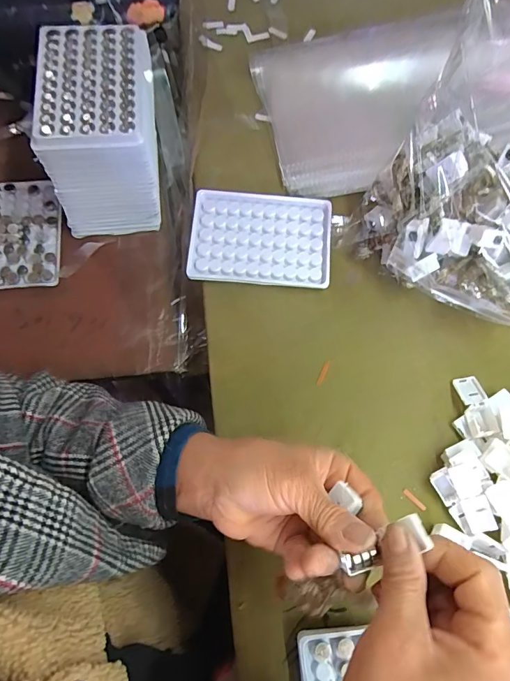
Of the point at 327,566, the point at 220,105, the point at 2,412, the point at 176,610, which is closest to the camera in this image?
the point at 327,566

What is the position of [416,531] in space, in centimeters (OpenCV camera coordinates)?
(8.5, 10.1, 19.6)

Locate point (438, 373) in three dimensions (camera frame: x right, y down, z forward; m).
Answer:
(0.163, 0.031, 0.348)

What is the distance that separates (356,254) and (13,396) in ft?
1.047

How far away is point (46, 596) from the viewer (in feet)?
0.764

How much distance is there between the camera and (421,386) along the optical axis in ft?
1.137

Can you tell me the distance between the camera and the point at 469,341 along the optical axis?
14.04 inches

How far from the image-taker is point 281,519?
24.7 centimetres

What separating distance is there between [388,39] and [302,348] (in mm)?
345

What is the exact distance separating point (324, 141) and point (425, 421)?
11.99 inches

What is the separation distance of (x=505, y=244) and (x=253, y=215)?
220 millimetres

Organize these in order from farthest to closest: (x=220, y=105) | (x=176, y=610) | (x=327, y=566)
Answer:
(x=220, y=105) > (x=176, y=610) > (x=327, y=566)

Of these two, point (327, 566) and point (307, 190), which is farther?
point (307, 190)

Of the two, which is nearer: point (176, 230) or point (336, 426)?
point (336, 426)

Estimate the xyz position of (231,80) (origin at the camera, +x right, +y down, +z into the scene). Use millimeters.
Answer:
(-23, -274, 479)

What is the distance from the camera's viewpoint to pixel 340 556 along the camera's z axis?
204 millimetres

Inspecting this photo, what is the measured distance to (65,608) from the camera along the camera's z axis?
23.3 centimetres

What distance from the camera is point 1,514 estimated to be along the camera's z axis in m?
0.207

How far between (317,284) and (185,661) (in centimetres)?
38.1

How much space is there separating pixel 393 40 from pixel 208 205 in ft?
0.872

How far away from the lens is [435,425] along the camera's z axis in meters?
0.332

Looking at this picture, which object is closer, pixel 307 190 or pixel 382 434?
pixel 382 434

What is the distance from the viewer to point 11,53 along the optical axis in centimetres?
42.1
